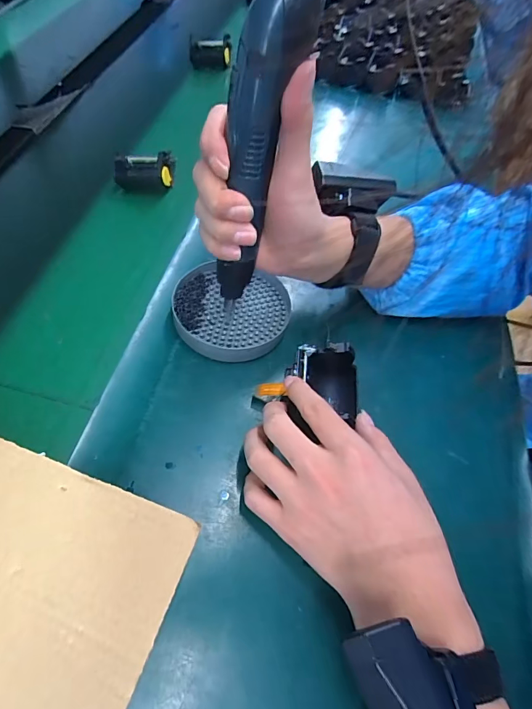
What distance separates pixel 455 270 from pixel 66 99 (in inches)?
25.62

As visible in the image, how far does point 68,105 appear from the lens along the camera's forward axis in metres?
0.64

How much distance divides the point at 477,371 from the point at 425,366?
0.05 m

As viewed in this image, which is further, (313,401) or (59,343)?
(59,343)

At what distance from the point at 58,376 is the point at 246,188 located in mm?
230

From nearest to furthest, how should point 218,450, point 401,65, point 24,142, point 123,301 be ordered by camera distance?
point 218,450, point 123,301, point 24,142, point 401,65

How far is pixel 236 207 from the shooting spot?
28.4cm

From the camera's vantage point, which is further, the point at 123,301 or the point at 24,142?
the point at 24,142

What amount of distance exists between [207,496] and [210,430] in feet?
0.19

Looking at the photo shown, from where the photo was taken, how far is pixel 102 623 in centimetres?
17.9

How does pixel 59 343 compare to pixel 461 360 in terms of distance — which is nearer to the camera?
pixel 59 343

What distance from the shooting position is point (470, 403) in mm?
392

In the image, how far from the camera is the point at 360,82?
0.71 m

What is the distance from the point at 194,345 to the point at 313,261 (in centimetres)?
12.5

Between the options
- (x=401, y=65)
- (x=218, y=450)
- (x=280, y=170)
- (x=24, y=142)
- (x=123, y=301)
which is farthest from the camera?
(x=401, y=65)

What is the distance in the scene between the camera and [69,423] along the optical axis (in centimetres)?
30.9

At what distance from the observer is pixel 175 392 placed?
0.34 meters

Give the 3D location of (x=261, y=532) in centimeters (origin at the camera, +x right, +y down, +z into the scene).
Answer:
(-0.6, 13.6, 27.8)

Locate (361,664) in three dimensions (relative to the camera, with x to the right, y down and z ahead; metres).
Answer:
(0.043, 0.149, 0.177)

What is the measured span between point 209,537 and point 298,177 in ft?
0.84

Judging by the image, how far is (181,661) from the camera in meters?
0.22

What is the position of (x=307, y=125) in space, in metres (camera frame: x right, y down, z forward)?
(0.019, -0.134, 0.263)

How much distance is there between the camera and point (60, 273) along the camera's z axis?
0.43 meters
